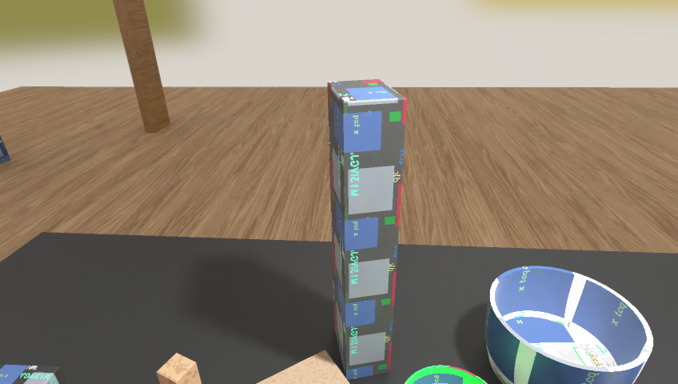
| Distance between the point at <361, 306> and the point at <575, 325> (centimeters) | 19 centimeters |
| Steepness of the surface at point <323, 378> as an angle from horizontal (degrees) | 0° |
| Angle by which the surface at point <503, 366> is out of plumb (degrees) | 9° |
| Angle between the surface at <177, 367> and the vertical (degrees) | 90° |
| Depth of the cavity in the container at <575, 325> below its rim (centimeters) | 5 centimeters |
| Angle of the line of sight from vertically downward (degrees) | 63° |
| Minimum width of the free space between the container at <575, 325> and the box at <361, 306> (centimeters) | 7 centimeters |
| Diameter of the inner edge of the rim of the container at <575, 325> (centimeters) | 9 centimeters |
